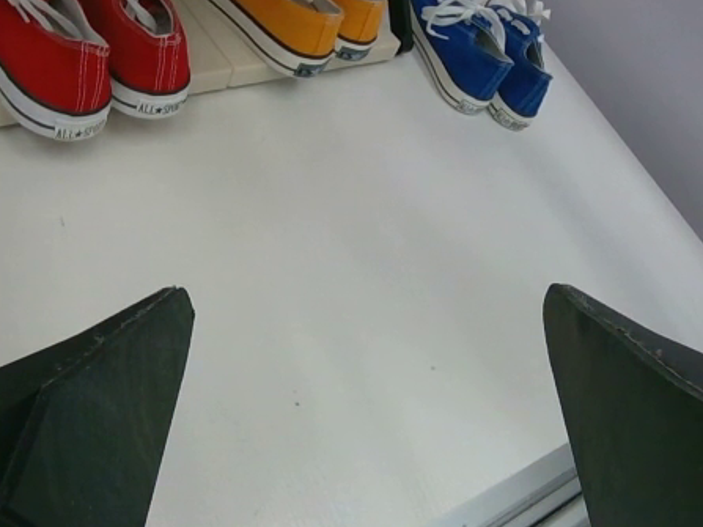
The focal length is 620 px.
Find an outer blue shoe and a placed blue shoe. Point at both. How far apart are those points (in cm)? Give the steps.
Outer blue shoe: at (460, 36), depth: about 71.5 cm
Placed blue shoe: at (519, 96), depth: about 72.2 cm
Gap in the image plane: about 9.9 cm
Depth gap = 72.2 - 71.5 = 0.7 cm
Straight-line distance = sqrt(gap in the image plane^2 + depth gap^2) = sqrt(9.9^2 + 0.7^2) = 9.9 cm
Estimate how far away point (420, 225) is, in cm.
57.3
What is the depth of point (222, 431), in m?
0.381
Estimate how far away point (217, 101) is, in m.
0.546
